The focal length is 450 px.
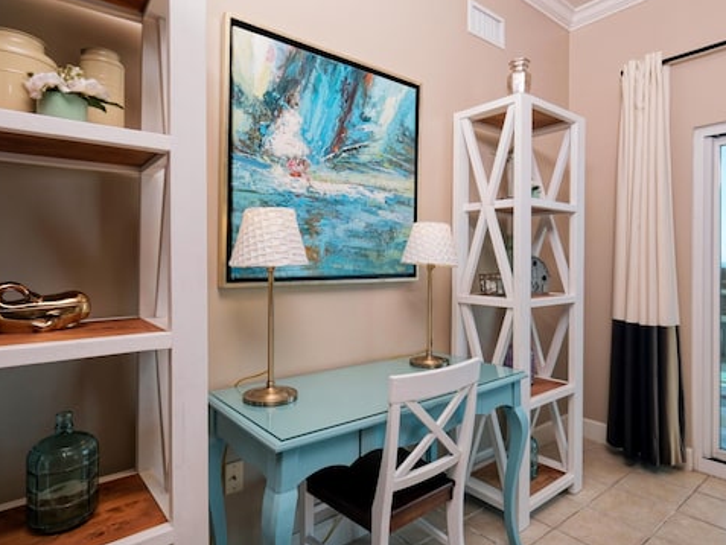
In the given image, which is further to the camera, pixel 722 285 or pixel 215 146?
pixel 722 285

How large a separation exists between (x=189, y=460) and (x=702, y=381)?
9.41ft

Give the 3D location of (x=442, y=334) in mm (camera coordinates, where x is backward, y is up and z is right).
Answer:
(-2383, -329, 424)

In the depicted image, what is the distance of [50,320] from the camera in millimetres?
1113

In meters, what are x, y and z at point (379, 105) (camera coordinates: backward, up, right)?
(-2.04, 0.76, 0.08)

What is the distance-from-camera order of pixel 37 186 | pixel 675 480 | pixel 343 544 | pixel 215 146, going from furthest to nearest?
pixel 675 480 → pixel 343 544 → pixel 215 146 → pixel 37 186

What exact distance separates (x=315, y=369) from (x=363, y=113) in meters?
1.12

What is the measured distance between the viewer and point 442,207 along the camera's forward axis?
7.80 feet

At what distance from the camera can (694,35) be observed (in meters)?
2.57

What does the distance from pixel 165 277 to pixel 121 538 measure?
636 mm

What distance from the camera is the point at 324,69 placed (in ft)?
6.06

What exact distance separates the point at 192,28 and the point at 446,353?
1.86 meters

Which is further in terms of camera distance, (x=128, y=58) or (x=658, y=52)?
(x=658, y=52)

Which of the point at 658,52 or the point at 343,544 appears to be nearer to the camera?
the point at 343,544

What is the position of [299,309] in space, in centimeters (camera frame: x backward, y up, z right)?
(-183, -15, -26)

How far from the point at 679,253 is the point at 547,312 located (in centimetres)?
84

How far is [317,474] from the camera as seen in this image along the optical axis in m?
1.60

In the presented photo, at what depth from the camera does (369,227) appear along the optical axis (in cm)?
202

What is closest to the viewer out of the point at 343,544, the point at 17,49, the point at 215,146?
the point at 17,49

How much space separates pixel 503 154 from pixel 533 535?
70.4 inches

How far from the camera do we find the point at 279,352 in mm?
1780

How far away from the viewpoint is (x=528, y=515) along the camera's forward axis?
2.11 m

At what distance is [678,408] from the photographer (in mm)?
2554
